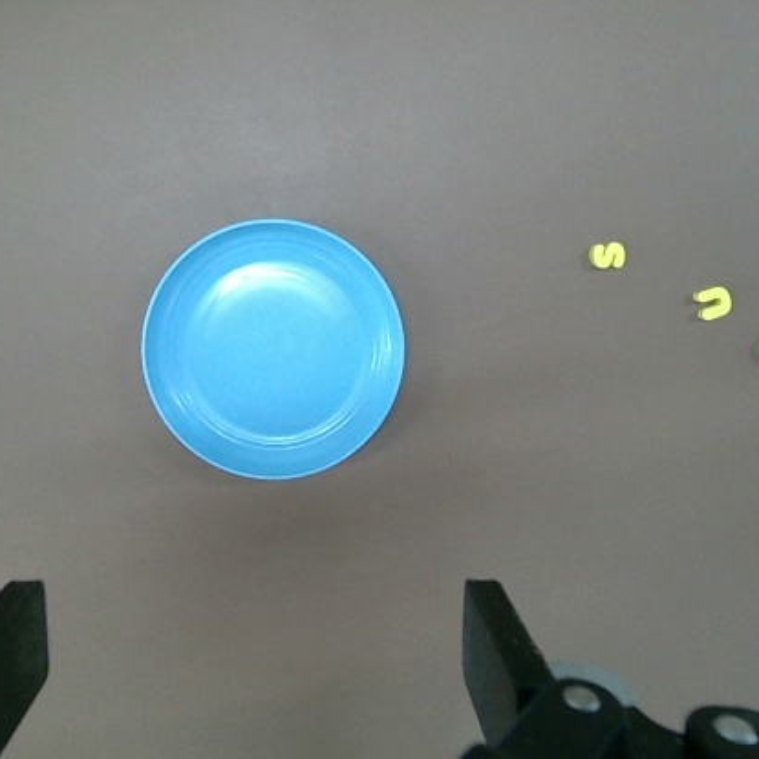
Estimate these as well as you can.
the blue plate near x=273, y=342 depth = 550 mm
the blue plate near x=273, y=342 offset above or below gripper aim (wrist camera) = 17 mm up
